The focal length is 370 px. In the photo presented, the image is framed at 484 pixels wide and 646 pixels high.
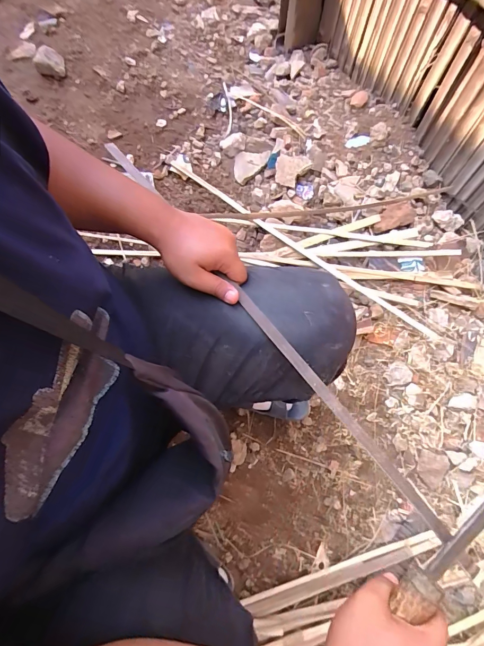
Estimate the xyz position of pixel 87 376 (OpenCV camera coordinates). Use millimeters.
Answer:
(-132, 46, 315)

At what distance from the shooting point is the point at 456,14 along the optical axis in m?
0.75

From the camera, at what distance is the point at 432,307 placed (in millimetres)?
847

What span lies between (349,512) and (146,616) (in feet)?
1.71

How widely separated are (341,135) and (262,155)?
218 mm

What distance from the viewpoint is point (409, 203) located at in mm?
909

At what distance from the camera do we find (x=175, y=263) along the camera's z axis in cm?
42.2

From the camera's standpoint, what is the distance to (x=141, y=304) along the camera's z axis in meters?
0.45

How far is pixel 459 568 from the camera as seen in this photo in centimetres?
65.3

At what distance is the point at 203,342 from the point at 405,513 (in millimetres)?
588

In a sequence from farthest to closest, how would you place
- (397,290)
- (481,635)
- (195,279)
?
(397,290)
(481,635)
(195,279)

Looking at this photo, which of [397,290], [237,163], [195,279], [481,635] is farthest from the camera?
[237,163]

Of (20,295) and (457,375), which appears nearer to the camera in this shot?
(20,295)

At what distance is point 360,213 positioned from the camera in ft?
3.00

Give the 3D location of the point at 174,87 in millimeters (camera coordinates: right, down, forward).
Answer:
(-211, -736, 1146)

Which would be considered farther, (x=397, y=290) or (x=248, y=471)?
(x=397, y=290)

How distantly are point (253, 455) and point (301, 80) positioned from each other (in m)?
1.07

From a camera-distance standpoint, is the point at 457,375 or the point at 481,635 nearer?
the point at 481,635

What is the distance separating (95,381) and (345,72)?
1184 millimetres

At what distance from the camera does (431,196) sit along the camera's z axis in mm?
932

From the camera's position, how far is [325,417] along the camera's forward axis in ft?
2.62

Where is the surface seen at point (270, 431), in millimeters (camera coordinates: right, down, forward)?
(60, 233, 786)

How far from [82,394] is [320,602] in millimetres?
619
